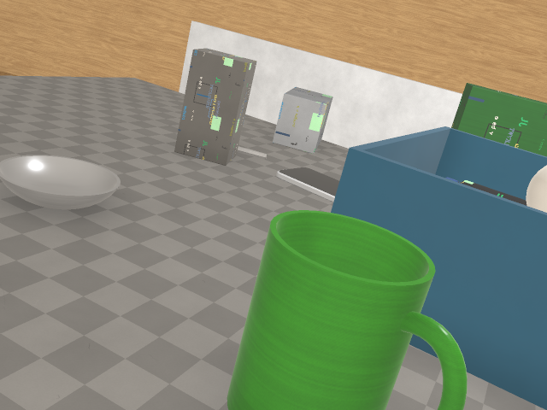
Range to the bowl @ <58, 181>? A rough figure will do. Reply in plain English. It's about 0.52m away.
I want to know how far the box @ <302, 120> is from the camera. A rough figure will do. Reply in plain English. Its depth is about 0.90m.
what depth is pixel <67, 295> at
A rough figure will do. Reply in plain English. I'd estimate 0.36m.
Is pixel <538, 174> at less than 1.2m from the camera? yes
